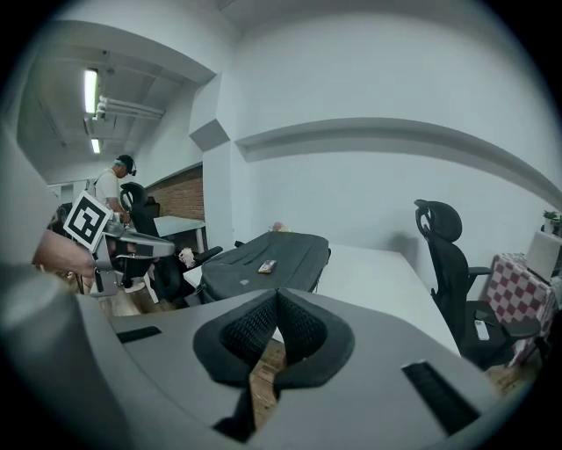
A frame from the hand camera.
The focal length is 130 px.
> what is distance between the point at (262,112) and the point at (280,256)
(Unit: centimetres) Answer in JSON.
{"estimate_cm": 97.6}
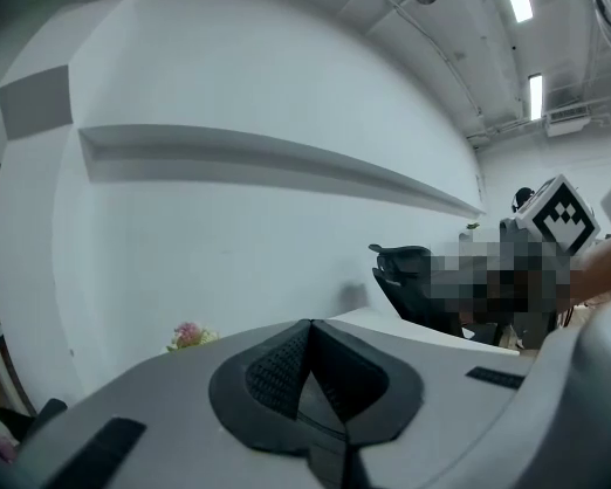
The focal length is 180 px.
> what is distance between the point at (310,279) and the point at (391,165)
(Unit: centimetres) Answer in JSON.
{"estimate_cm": 84.6}
